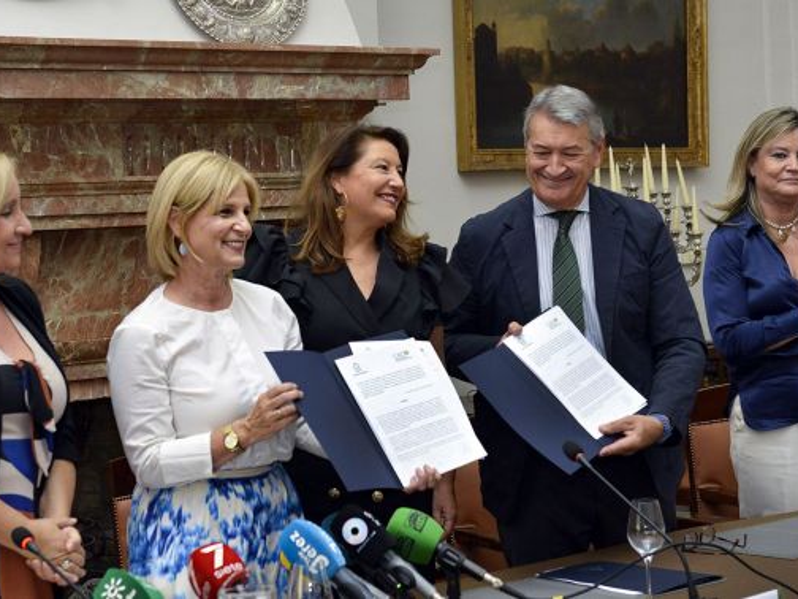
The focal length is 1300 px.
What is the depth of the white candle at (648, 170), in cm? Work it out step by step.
Edge pixels: (647, 146), (647, 201)
Real span ≈ 24.2 cm
Span in pixels = 201 - 146 = 55 px
Depth = focal length × real span / span in pixels = 1300 × 24.2 / 55 = 572.0 cm
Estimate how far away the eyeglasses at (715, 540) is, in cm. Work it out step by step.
Edge pixels: (683, 537), (747, 538)
Real span ≈ 13.5 cm
Span in pixels = √((747 - 683)² + (538 - 537)²) = 64 px
Depth = focal length × real span / span in pixels = 1300 × 13.5 / 64 = 274.2 cm
